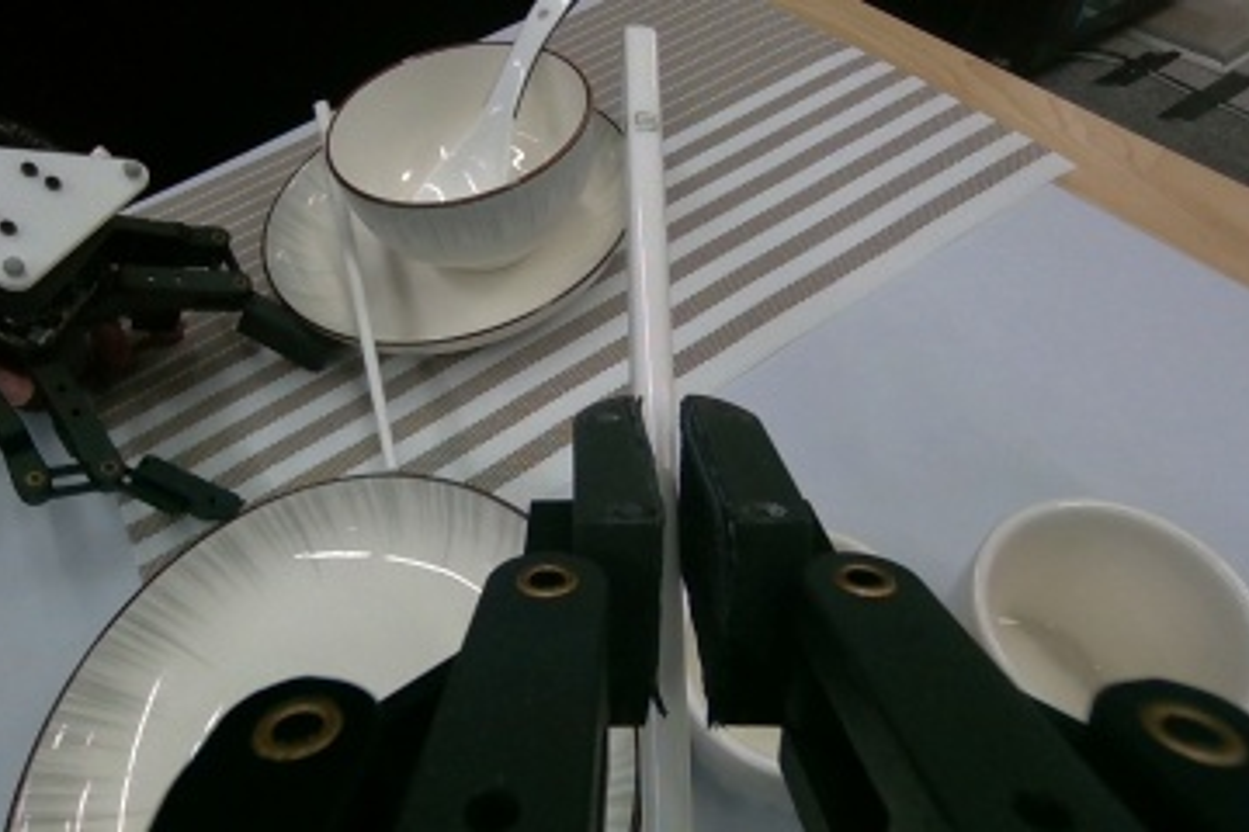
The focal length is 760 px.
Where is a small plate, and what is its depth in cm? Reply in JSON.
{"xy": [327, 587], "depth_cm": 26.4}
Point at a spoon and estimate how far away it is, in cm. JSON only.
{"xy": [473, 168], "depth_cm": 35.0}
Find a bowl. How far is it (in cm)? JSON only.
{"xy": [1108, 601], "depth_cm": 20.9}
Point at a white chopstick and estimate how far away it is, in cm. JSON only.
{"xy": [348, 244], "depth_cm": 33.5}
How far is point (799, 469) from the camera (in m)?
0.286
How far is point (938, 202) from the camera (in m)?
0.356
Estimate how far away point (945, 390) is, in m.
0.298
